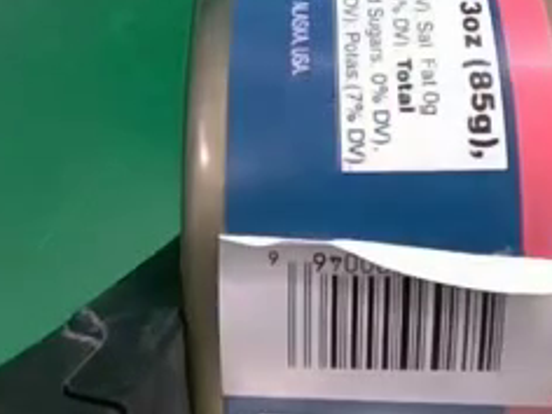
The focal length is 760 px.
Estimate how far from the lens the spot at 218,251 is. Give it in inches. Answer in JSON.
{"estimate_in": 3.0}
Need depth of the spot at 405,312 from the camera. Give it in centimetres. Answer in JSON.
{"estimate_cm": 7.6}
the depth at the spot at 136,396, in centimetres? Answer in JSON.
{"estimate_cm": 6.3}
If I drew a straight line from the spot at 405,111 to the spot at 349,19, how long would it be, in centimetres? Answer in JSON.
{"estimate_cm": 1.3}
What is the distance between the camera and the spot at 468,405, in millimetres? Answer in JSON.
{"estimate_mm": 79}
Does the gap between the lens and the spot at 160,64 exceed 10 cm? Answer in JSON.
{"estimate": true}
